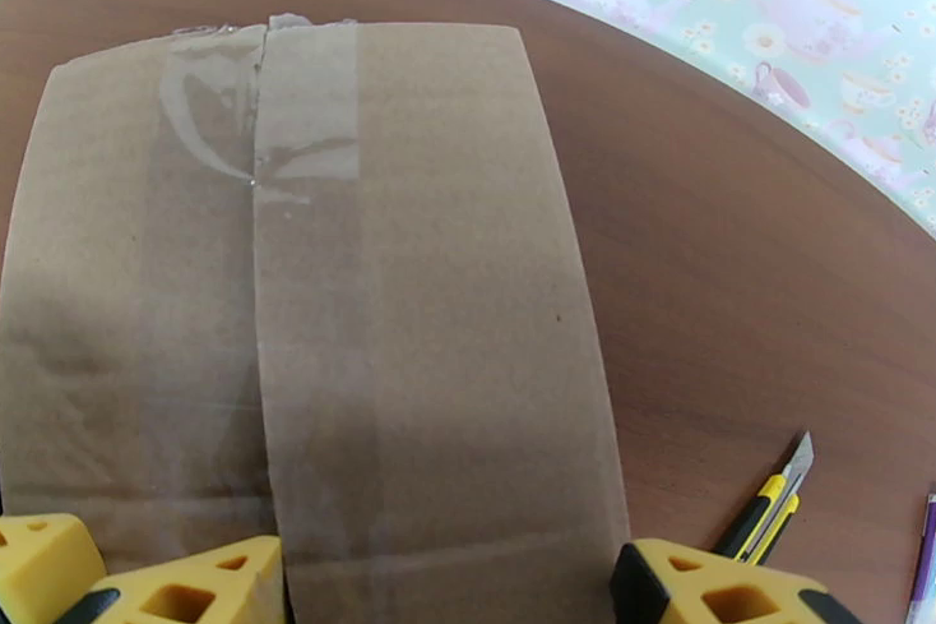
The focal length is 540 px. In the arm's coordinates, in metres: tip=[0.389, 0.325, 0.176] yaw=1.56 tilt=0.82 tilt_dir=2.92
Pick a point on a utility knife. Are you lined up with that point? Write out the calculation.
Utility knife: at (773, 495)
Where the gripper would land if lowered vertically: (481, 558)
Offset right in the image ≈ 0.215 m
Offset up in the image ≈ -0.016 m (as if seen from straight overhead; perspective puts the point's pixel above the landing spot)
Image right, in the arm's axes = (cos(yaw), sin(yaw)) = (cos(1.56), sin(1.56)) = (0.011, 1.000)
Image up, in the arm's axes = (-sin(yaw), cos(yaw)) = (-1.000, 0.011)
Move = offset right · image right + offset up · image up = 0.215 · (0.011, 1.000) + (-0.016) · (-1.000, 0.011) = (0.018, 0.215) m
New position = tip + move = (0.389, 0.325) + (0.018, 0.215) = (0.407, 0.540) m
Length of the move = √(0.018² + 0.215²) = 0.216 m
Lined up (within 0.02 m)? 0.216 ≥ 0.02, so no
